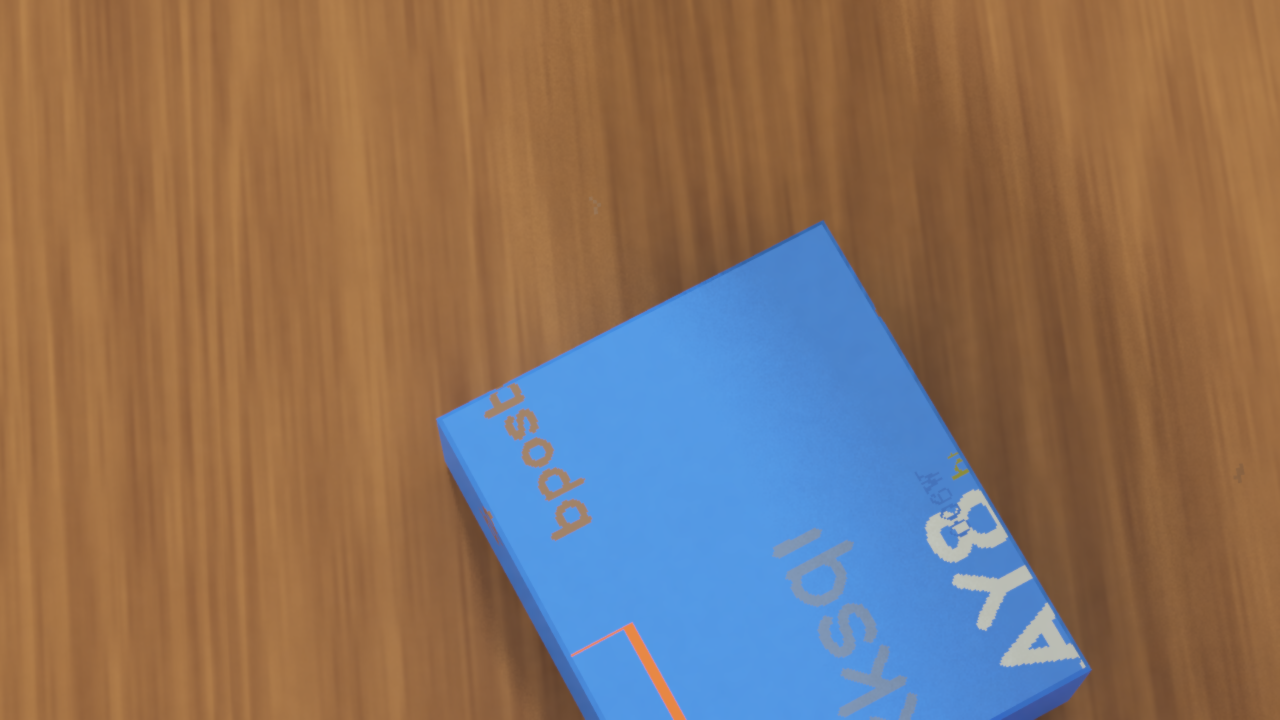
The box seen at [757, 516] and the surface at [529, 570] are 38mm apart.
A straight line from the surface at [532, 430] to the surface at [1084, 191] would be 115mm long.
The z-distance from the camera to the box seen at [757, 516] is 487mm.
The surface at [575, 595] and the surface at [206, 42] sit about 132mm from each other.
